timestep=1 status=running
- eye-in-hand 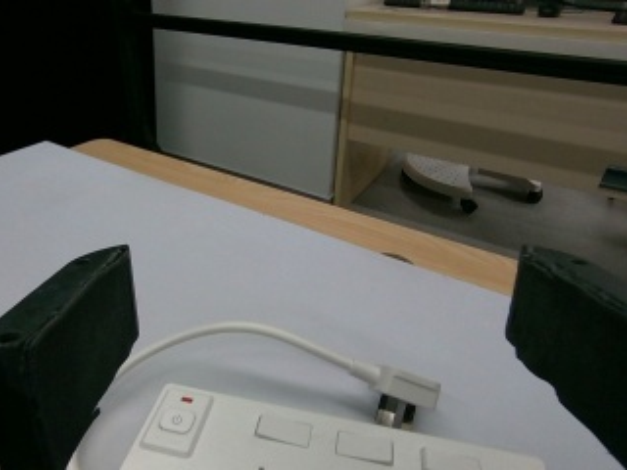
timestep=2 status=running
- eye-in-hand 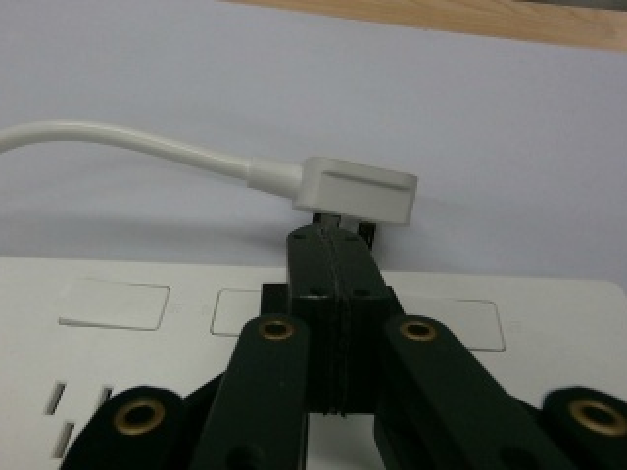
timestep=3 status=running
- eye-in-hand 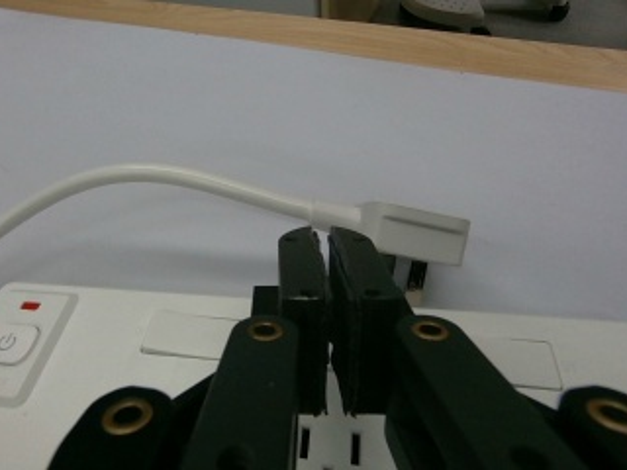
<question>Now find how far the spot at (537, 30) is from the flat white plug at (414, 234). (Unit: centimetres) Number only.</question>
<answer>182.4</answer>
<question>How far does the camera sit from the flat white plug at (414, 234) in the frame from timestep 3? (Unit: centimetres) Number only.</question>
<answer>14.0</answer>
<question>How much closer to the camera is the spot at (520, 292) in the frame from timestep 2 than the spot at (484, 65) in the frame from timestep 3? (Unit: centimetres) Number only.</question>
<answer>19.2</answer>
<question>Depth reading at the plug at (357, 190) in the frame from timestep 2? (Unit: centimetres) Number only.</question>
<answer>12.9</answer>
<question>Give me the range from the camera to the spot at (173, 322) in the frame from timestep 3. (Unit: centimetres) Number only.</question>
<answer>13.1</answer>
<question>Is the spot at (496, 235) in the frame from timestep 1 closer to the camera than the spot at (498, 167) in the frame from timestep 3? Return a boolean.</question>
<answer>false</answer>
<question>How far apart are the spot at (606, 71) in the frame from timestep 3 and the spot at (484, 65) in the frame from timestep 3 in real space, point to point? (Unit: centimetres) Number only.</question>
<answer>7.4</answer>
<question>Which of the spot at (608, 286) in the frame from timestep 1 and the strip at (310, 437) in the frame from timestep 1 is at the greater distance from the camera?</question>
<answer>strip at (310, 437) in the frame from timestep 1</answer>
